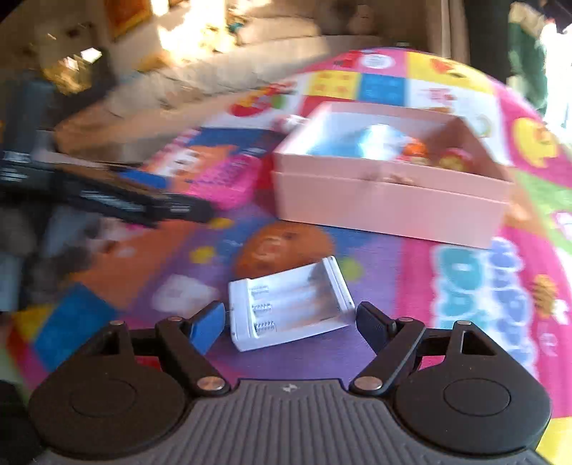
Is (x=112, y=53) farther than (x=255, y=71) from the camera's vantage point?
Yes

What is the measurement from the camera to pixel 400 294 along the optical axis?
0.562 ft

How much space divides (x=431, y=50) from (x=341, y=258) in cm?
89.2

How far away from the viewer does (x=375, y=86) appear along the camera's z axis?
1.396ft

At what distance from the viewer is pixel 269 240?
9.00 inches

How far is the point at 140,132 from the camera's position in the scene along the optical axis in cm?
104.9

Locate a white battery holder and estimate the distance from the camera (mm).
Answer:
(290, 308), 143 mm

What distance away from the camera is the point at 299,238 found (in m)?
0.226

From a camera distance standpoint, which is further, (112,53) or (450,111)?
(112,53)

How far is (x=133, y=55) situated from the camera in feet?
5.135

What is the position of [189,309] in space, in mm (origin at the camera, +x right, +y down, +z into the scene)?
(-73, 49, 182)

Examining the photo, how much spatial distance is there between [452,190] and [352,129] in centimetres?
21.3

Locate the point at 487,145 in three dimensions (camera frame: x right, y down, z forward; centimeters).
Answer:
(33.7, -16.5, 34.0)

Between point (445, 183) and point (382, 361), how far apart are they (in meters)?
0.153

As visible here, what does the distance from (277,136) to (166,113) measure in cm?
113.3

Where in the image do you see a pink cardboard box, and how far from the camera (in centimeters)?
(386, 204), 19.6 centimeters

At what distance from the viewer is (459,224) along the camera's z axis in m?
0.177

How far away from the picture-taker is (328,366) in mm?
141

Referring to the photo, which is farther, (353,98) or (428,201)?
(353,98)
